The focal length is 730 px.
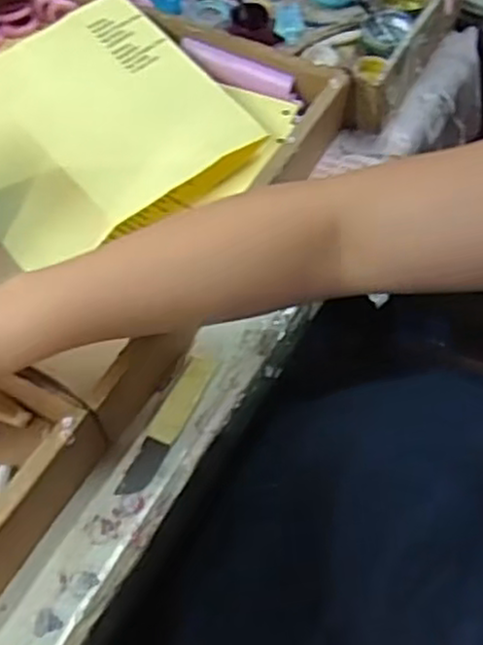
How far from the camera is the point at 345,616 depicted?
1.719 ft

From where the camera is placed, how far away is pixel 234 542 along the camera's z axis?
0.582 meters

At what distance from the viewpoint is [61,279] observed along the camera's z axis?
392mm

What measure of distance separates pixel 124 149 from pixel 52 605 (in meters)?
0.328

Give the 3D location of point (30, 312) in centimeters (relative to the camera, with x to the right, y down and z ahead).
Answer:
(-10.9, -0.5, 38.8)

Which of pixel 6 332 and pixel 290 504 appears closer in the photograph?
pixel 6 332

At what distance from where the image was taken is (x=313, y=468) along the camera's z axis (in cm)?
60.9

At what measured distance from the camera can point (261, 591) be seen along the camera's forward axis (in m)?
0.557

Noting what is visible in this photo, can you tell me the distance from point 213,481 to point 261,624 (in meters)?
0.118

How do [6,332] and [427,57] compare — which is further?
[427,57]

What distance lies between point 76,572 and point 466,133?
1.909ft

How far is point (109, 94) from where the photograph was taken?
0.604 meters

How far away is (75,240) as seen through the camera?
551 mm

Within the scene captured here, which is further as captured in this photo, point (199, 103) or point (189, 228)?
point (199, 103)

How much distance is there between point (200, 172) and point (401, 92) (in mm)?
221

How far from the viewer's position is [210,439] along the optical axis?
48.5 cm

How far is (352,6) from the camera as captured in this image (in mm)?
704

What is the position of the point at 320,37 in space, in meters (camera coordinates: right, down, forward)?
(0.074, -0.268, 0.679)

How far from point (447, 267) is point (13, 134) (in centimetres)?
37.2

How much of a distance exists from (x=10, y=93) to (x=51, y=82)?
3.4 cm

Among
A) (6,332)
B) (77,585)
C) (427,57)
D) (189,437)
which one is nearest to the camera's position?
(6,332)

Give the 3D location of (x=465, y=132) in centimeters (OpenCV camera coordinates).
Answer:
(23.7, -20.1, 75.8)

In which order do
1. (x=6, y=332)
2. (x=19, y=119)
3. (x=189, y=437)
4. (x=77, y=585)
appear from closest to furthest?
(x=6, y=332)
(x=77, y=585)
(x=189, y=437)
(x=19, y=119)
